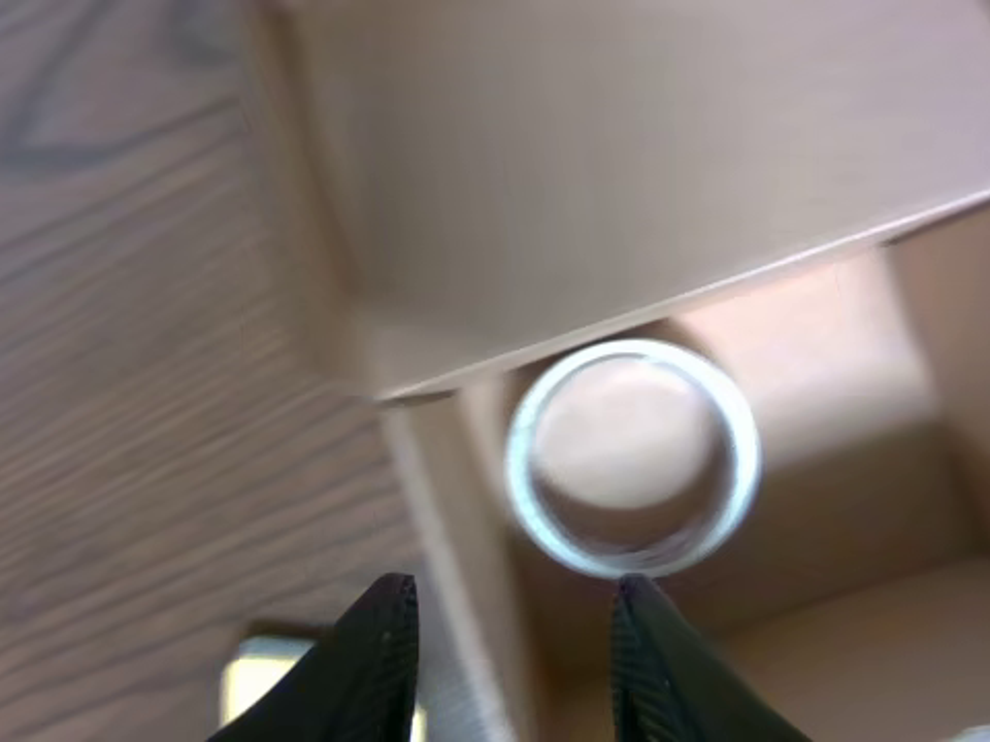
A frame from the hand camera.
Alignment to the box located at (x=836, y=186), two components please: lateral and vertical. Round it. Answer: Right: 3 in and up: 2 in.
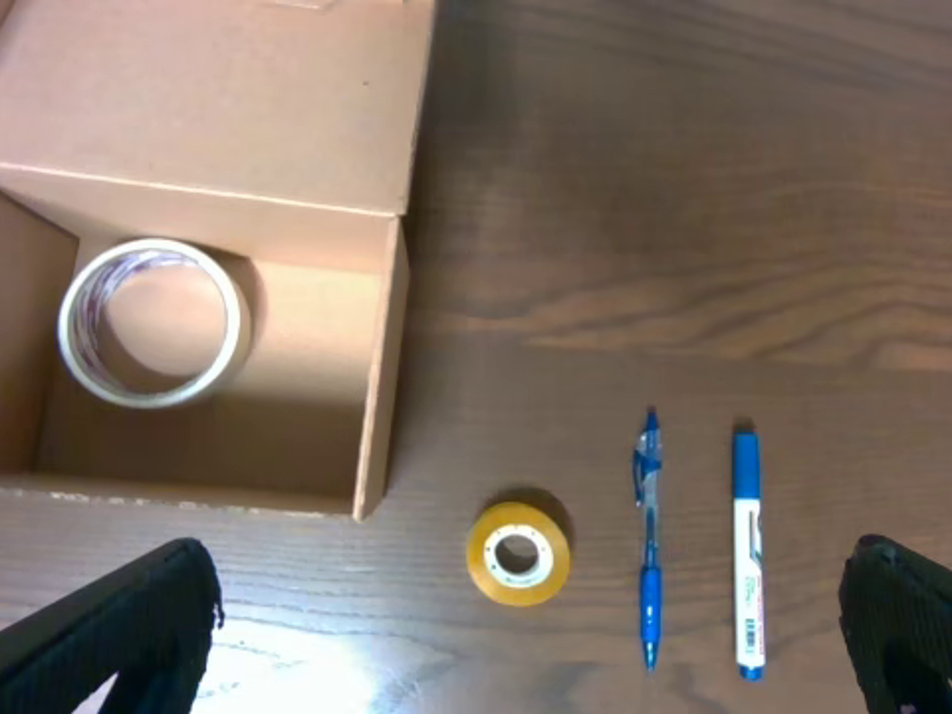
Alignment to the box located at (x=201, y=121), two components please: lateral and vertical. Round it. Answer: Left: 6 in and up: 2 in.
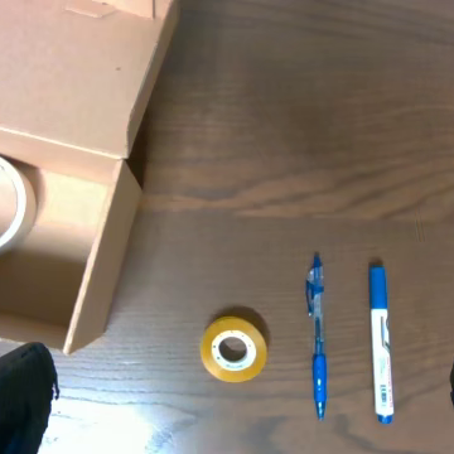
Alignment to the box located at (x=10, y=77), two components please: lateral and vertical. Round it. Answer: Left: 7 in and up: 2 in.
